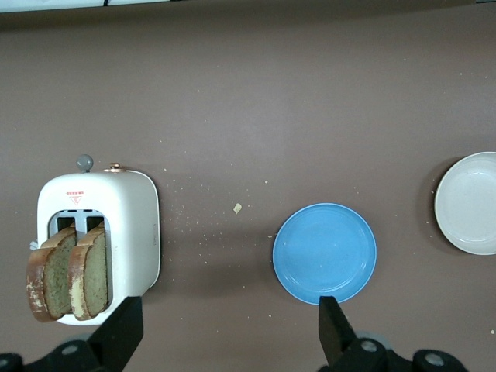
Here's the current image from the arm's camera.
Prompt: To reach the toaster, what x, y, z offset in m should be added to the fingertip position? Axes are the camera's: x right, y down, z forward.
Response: (-0.177, -0.051, 0.260)

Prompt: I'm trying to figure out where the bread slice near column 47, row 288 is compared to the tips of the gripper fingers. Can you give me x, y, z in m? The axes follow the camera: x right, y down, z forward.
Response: (-0.237, 0.059, 0.198)

